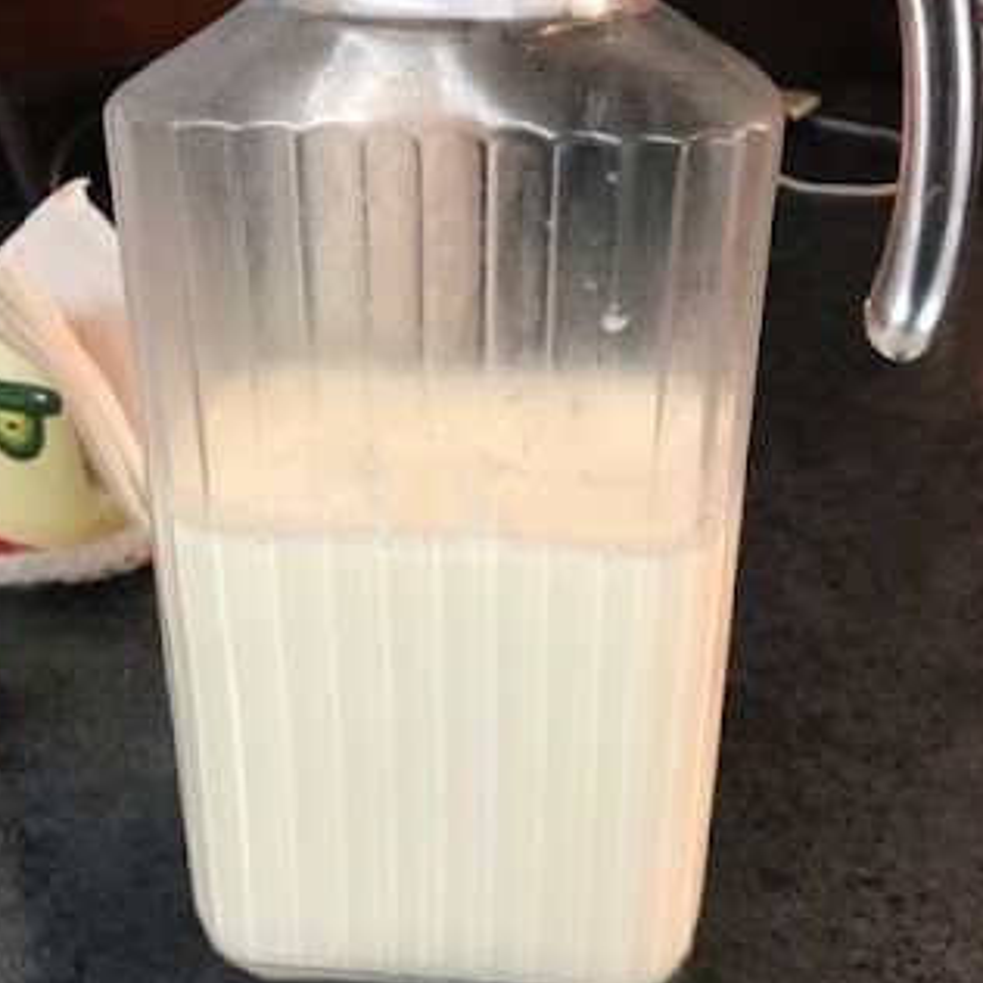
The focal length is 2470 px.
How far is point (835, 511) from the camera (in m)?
0.810
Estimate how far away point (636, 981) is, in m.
0.568
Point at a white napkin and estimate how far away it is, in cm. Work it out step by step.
Location: (60, 321)
Edge pixels: (13, 234), (147, 524)
Size in pixels = √((147 − 13)² + (524 − 234)²) = 319 px
Physical size ≈ 8.9 cm
Depth = focal length × physical size / size in pixels = 2470 × 8.9 / 319 = 68.9 cm
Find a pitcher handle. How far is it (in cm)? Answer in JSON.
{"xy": [922, 23], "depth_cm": 50.0}
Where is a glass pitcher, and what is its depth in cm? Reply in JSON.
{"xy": [474, 359], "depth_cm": 51.8}
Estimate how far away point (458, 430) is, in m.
0.522
